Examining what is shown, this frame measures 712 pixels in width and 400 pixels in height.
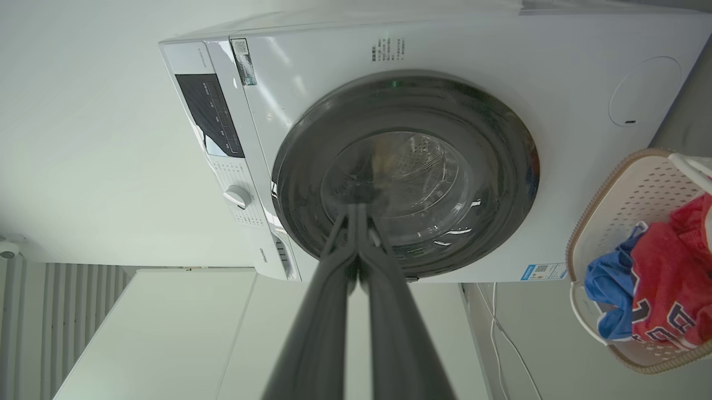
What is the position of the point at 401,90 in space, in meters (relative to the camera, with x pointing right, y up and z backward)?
(0.067, 0.150, -0.379)

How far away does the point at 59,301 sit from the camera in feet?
5.535

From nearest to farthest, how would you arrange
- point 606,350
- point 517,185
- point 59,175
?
point 517,185, point 606,350, point 59,175

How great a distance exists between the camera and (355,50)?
15.20 inches

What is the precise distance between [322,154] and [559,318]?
845 mm

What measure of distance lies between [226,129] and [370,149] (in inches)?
10.14

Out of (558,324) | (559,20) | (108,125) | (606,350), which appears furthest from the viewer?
(108,125)

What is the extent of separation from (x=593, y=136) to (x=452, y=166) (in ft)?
0.776

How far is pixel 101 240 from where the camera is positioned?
162.8cm

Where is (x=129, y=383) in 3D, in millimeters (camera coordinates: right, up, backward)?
(-1064, -887, -1262)

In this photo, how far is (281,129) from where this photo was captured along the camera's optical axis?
46.9 cm

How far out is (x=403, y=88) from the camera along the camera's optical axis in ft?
1.236

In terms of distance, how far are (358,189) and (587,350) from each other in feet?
2.363

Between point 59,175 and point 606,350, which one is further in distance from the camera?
point 59,175

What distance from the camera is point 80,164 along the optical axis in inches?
50.15

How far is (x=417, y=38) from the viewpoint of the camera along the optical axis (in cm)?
37.5

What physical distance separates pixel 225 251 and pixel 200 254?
0.173m

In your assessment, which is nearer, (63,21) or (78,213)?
(63,21)

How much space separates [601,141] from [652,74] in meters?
0.119

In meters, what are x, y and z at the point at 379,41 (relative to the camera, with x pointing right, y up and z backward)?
(0.037, 0.217, -0.378)

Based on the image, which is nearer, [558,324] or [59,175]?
[558,324]

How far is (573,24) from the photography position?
1.168 feet

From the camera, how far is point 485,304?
1327 mm
